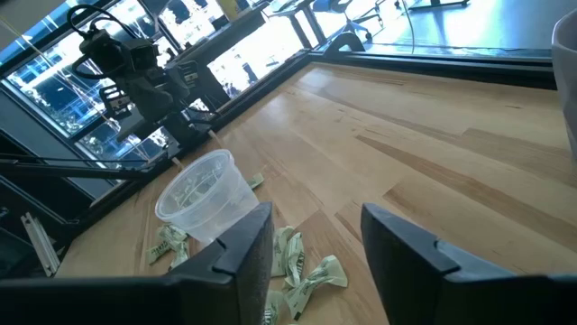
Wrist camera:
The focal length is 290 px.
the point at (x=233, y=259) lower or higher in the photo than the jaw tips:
lower
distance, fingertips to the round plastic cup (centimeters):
19
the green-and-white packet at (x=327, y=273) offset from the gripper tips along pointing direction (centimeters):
10
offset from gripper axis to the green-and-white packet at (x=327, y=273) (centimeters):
right by 2, down by 11
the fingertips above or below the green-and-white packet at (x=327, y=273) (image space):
above
